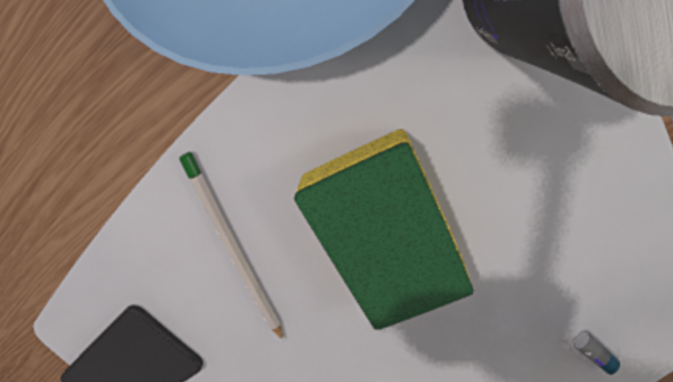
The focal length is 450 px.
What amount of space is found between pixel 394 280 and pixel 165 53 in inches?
6.15

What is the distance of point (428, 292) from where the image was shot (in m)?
0.228

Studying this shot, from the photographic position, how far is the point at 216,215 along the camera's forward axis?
243mm

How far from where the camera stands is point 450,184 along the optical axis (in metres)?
0.236

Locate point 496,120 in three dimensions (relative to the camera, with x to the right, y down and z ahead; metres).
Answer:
(0.083, -0.038, 0.220)

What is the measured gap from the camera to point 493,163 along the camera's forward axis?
22.9 centimetres

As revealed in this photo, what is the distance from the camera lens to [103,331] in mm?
291

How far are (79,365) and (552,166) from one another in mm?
374

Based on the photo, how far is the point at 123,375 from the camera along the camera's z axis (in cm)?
30.3

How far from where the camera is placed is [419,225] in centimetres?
21.3

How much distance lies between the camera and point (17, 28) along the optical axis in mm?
210

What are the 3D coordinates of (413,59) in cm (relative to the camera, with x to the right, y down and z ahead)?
(3.7, -6.5, 21.1)
